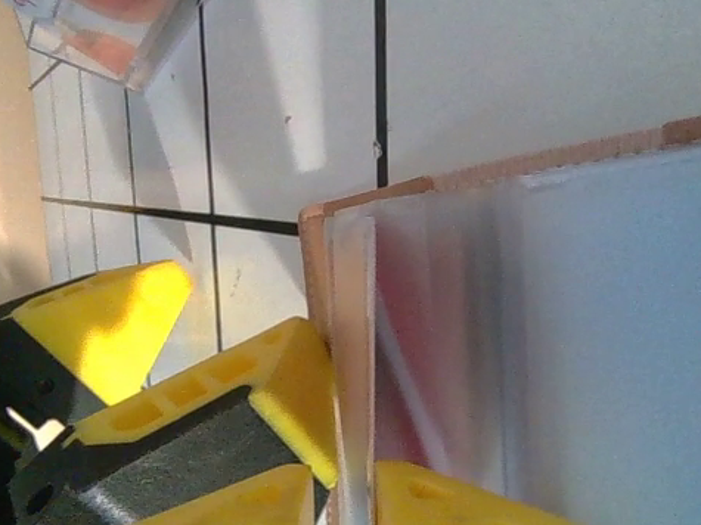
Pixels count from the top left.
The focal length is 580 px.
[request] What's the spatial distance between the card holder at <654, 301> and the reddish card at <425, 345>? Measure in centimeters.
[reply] 4.5cm
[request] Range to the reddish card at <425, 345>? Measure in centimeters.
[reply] 11.3cm
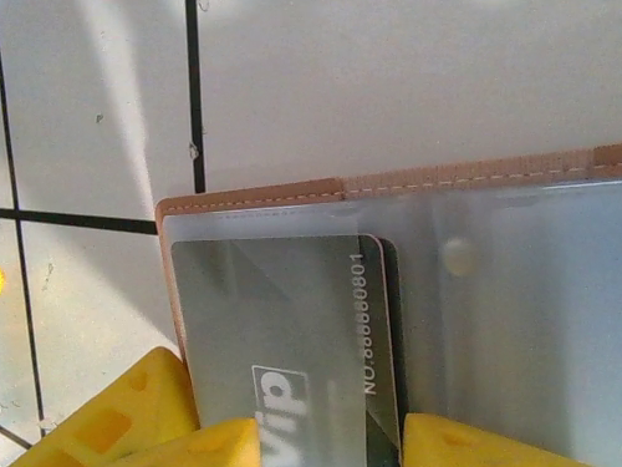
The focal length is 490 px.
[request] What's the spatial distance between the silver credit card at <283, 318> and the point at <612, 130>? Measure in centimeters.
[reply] 6.6cm
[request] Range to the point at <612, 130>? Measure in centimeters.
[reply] 7.4cm
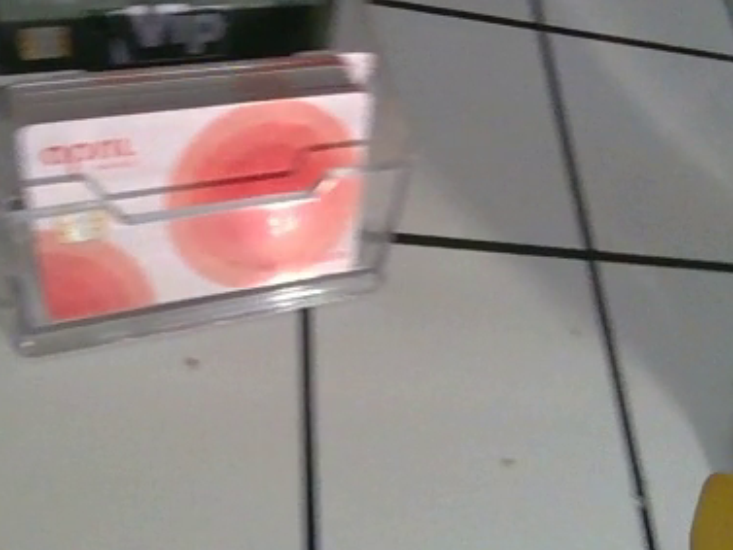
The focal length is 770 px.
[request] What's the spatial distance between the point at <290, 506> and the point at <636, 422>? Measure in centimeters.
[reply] 11.2cm
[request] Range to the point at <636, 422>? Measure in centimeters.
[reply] 24.5cm
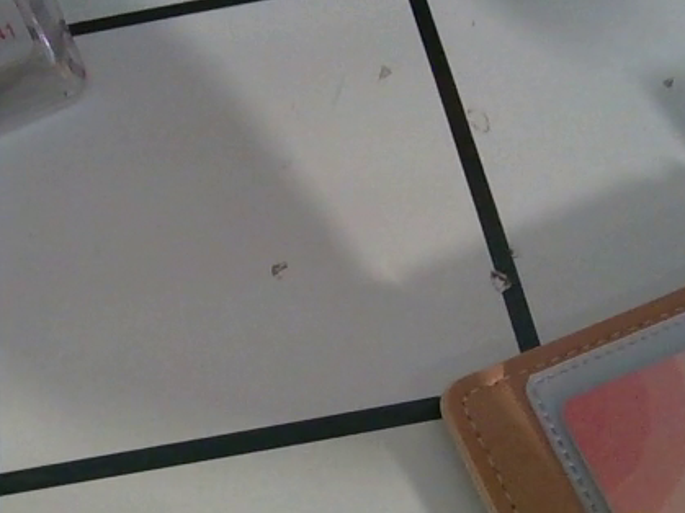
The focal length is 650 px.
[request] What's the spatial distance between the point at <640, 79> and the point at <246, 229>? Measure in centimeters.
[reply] 8.7cm
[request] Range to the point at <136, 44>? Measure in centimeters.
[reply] 14.6cm
